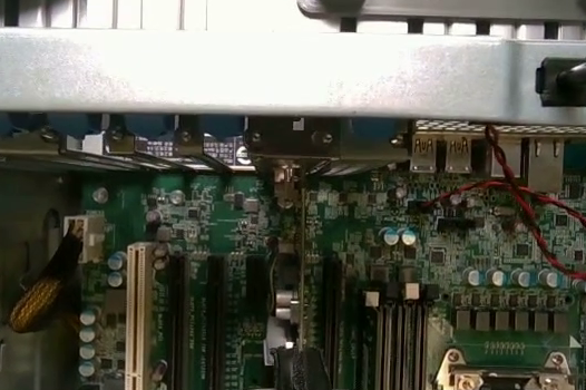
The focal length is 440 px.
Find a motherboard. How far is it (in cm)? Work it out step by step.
Position in the image: (437, 304)
Endpoints: (83, 294), (585, 319)
Apparent size = sqrt((585 - 83)**2 + (319 - 294)**2) = 503 px
Physical size ~ 27.4 cm
Distance = focal length * physical size / apparent size = 440 * 27.4 / 503 = 24.0 cm
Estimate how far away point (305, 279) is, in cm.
23.7
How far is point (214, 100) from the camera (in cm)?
8.7
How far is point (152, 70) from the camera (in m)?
0.086
